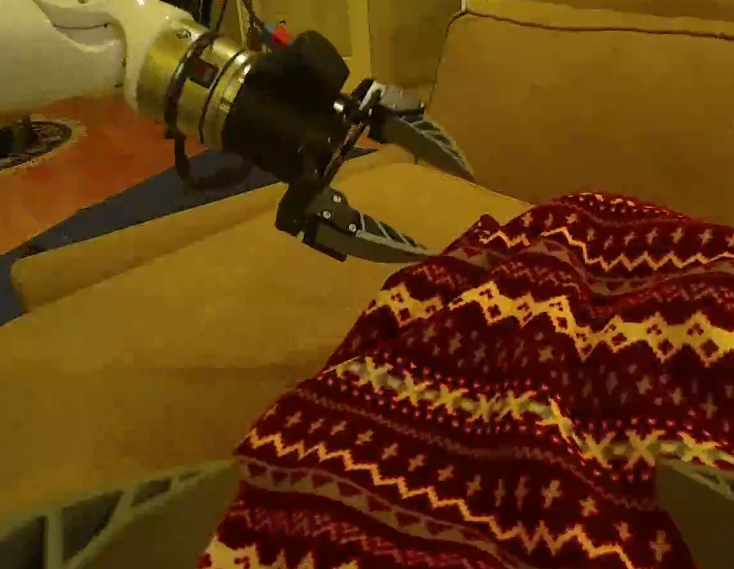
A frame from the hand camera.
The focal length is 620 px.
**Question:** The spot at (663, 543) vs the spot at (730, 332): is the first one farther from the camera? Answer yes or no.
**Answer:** no

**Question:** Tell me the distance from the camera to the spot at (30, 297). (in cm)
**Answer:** approx. 75 cm

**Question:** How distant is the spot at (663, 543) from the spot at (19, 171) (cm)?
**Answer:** approx. 341 cm

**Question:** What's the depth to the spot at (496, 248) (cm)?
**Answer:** approx. 42 cm

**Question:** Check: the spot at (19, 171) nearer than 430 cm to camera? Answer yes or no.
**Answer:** yes

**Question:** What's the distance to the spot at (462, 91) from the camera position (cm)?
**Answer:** approx. 91 cm

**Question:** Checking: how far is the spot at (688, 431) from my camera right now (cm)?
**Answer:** approx. 26 cm

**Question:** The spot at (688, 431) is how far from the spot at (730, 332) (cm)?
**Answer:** approx. 6 cm

